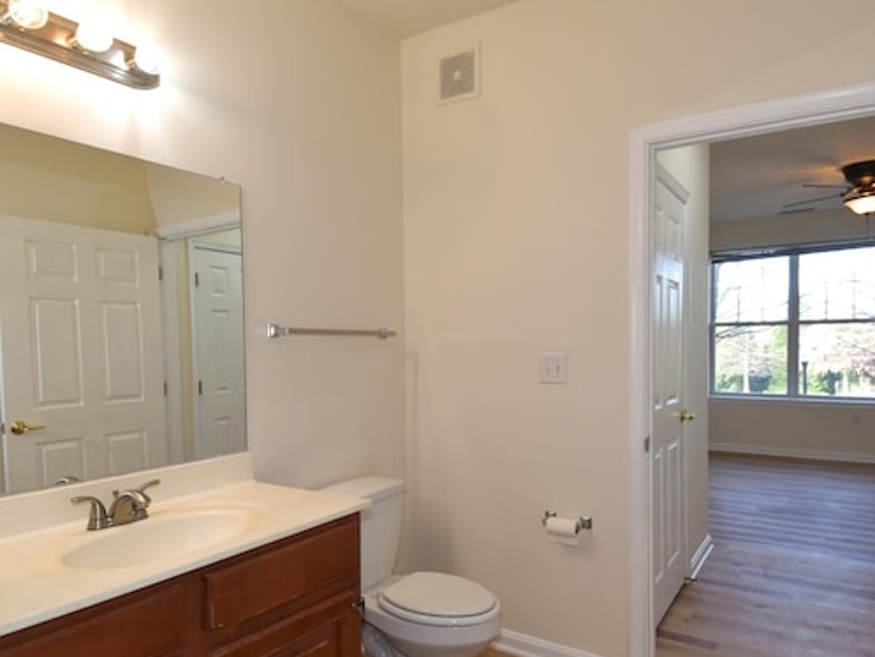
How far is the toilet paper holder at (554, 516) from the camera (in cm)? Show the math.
Edge pixels: (541, 519), (592, 527)
Real size ≈ 20.0 cm
Size in pixels = sqrt((592 - 541)^2 + (527 - 519)^2) = 52 px
Focal length ≈ 610 px
Depth = focal length * real size / size in pixels = 610 * 20.0 / 52 = 234.6 cm
